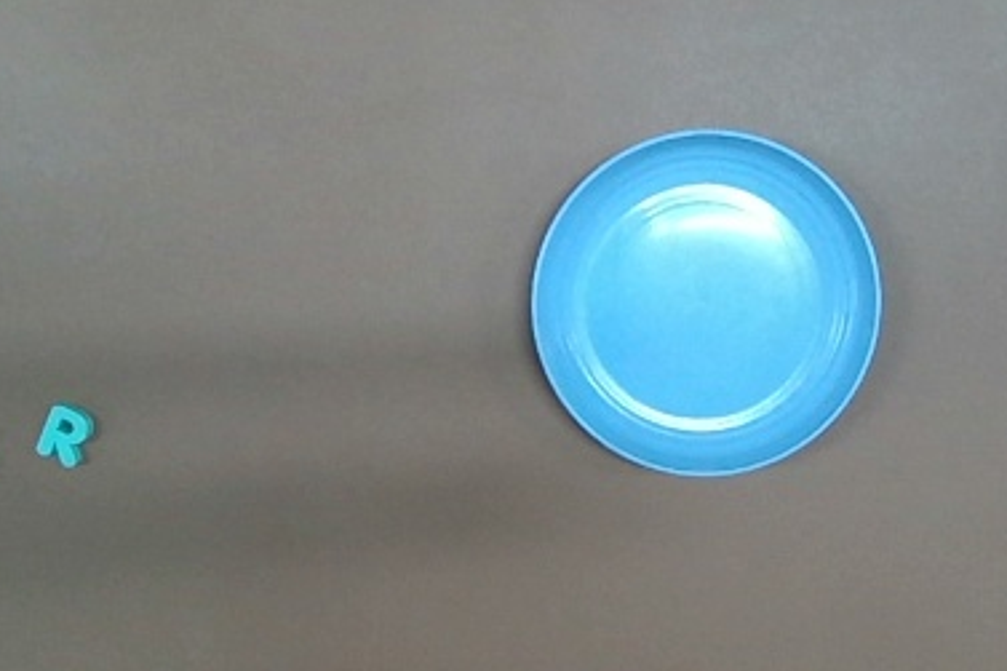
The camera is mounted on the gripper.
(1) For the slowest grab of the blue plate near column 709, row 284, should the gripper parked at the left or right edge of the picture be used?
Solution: left
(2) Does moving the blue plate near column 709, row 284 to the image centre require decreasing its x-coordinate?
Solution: yes
